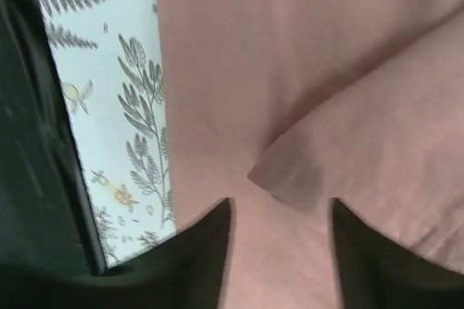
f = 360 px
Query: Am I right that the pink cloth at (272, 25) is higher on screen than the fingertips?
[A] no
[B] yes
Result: [B]
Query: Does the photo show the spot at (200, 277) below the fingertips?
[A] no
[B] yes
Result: [B]
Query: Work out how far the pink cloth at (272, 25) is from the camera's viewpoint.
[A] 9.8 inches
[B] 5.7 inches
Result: [B]
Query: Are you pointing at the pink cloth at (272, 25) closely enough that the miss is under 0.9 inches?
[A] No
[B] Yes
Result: [A]
